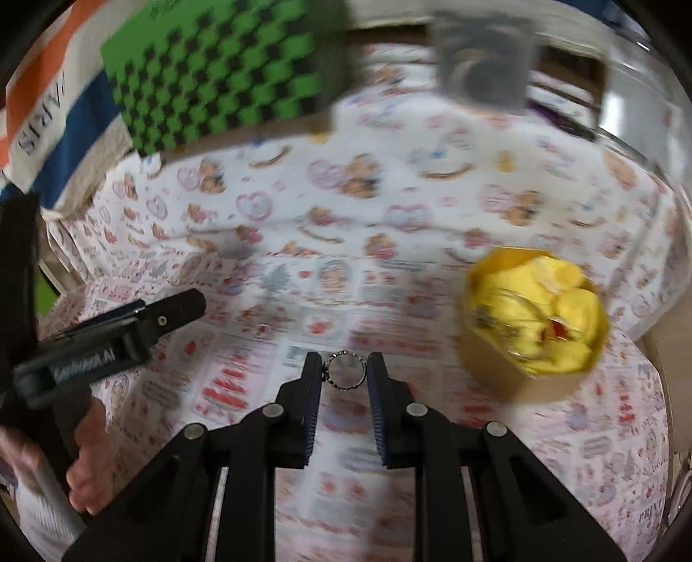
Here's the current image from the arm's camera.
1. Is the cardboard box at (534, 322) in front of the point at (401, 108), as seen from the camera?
No
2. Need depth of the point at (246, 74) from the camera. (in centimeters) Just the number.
11.0
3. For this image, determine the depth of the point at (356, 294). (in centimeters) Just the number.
21.8
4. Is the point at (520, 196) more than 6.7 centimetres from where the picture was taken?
Yes
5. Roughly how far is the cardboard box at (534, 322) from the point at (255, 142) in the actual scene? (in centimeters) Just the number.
25.1
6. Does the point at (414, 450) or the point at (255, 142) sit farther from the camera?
point at (255, 142)
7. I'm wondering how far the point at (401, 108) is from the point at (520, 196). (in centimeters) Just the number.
11.0
